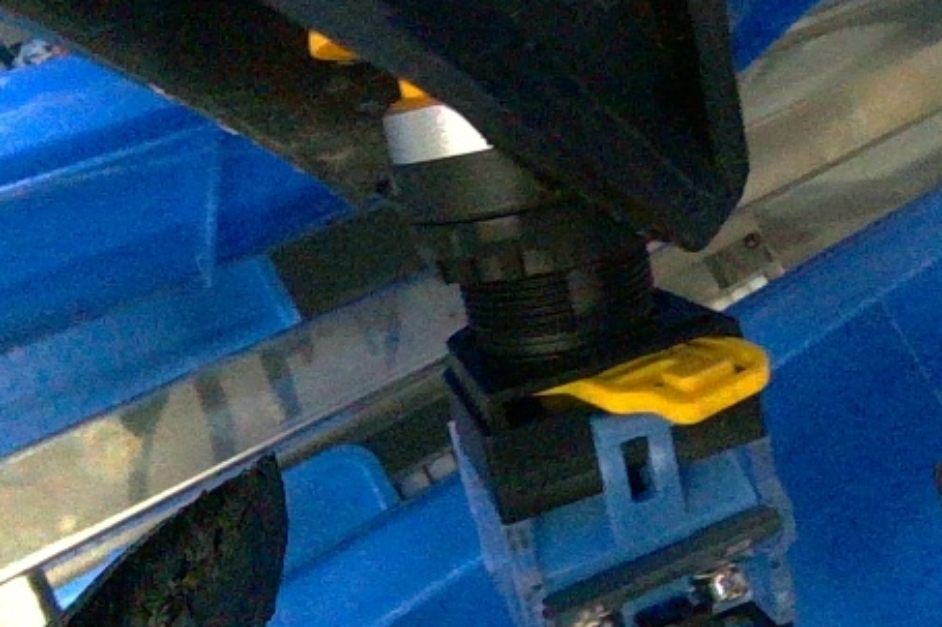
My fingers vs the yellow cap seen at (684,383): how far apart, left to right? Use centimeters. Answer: Right: 1 cm
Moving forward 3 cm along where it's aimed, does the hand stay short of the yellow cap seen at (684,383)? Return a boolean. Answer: False
